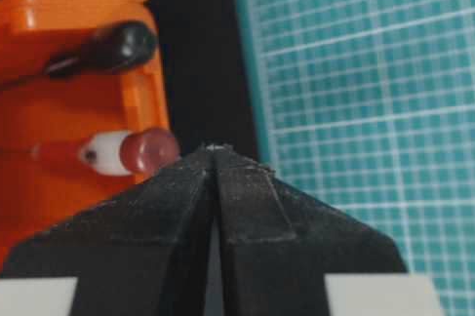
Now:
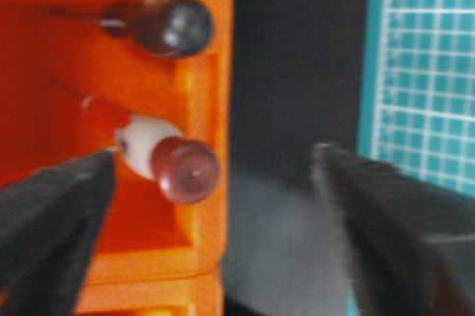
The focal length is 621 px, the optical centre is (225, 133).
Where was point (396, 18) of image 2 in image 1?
[268, 60]
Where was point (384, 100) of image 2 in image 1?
[275, 126]
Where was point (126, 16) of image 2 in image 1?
[77, 52]
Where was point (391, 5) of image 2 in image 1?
[262, 51]
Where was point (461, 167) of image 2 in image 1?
[345, 164]
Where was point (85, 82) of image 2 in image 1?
[17, 149]
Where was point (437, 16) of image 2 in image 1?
[299, 51]
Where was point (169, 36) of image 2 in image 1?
[122, 49]
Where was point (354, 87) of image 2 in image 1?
[245, 124]
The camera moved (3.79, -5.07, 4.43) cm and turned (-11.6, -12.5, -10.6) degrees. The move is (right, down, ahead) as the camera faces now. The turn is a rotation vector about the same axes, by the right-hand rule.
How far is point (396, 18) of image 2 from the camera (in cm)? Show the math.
Same point in image 1: (268, 60)
Lens distortion: small
Without the rotation = (268, 60) rotated by (11.6, 12.5, 10.6) degrees = (440, -55)
Shift in y = -55 - 18 = -73 px
Pixels from centre = -55 - 133 = -188 px
Depth = (focal length * move down - pixels from centre * move ahead) / shift = (621 * (-5.07) - (-188) * 4.43) / (-73) = (-3148.47 - (-832.84)) / (-73) = -2315.63 / (-73) = 31.7 cm
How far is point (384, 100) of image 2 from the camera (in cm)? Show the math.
Same point in image 1: (275, 126)
Lens distortion: small
Without the rotation = (275, 126) rotated by (11.6, 12.5, 10.6) degrees = (431, 19)
Shift in y = 19 - 100 = -81 px
Pixels from centre = 19 - 133 = -114 px
Depth = (focal length * move down - pixels from centre * move ahead) / shift = (621 * (-5.07) - (-114) * 4.43) / (-81) = (-3148.47 - (-505.02)) / (-81) = -2643.45 / (-81) = 32.6 cm
